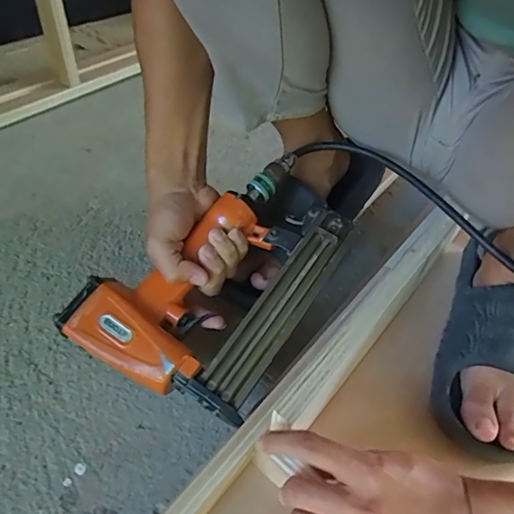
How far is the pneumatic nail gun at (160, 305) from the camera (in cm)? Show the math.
Endpoints: (291, 155), (150, 389)
True size ≈ 25.4 cm
Apparent size = √((291 − 150)² + (389 − 155)²) = 273 px
Focal length ≈ 480 px
Distance = focal length × true size ÷ apparent size = 480 × 25.4 ÷ 273 = 44.7 cm
